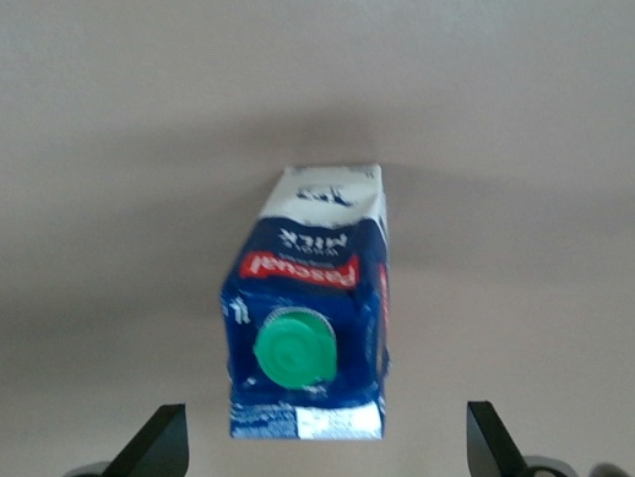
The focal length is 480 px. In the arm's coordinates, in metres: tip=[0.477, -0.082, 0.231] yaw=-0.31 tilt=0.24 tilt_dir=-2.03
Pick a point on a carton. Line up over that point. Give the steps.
Carton: at (309, 310)
Going straight down, the gripper lands at: (333, 356)
Error right in the picture ~ -0.011 m
Error up in the picture ~ 0.013 m
Picture right, in the arm's axes = (cos(yaw), sin(yaw)) = (cos(-0.31), sin(-0.31)) = (0.952, -0.305)
Picture up, in the arm's axes = (-sin(yaw), cos(yaw)) = (0.305, 0.952)
Move = error right * picture right + error up * picture up = -0.011 * (0.952, -0.305) + 0.013 * (0.305, 0.952) = (-0.007, 0.016) m
New position = tip + move = (0.477, -0.082) + (-0.007, 0.016) = (0.470, -0.066) m
Distance to move = sqrt((-0.007)**2 + 0.016**2) = 0.017 m
Lined up before moving (within 0.02 m)? 0.017 < 0.02, so yes
